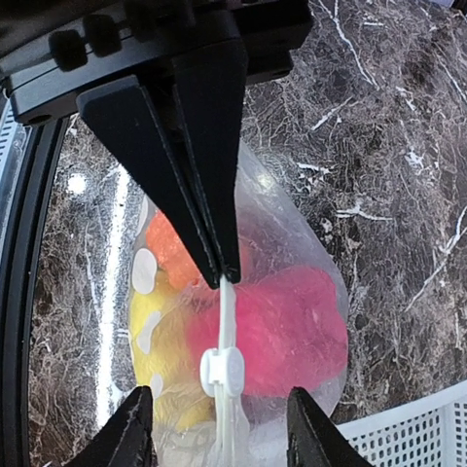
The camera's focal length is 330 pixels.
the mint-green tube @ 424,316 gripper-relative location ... Not in view.
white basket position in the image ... 442,423
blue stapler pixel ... No blue stapler in view.
